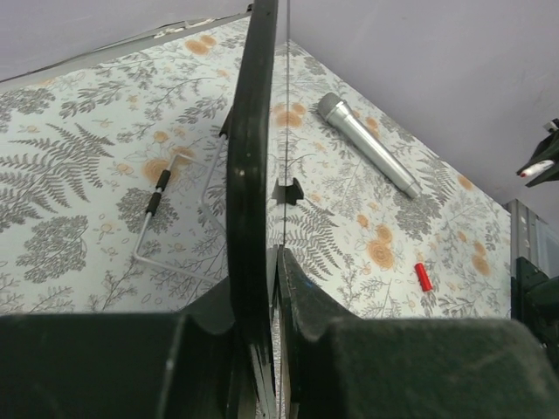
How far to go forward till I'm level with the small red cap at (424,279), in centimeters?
15.4cm
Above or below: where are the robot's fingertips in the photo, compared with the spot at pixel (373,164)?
below
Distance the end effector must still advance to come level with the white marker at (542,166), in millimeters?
194mm
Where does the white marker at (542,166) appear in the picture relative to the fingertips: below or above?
above
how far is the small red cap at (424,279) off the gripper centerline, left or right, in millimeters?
right 214mm
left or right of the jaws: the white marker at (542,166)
right
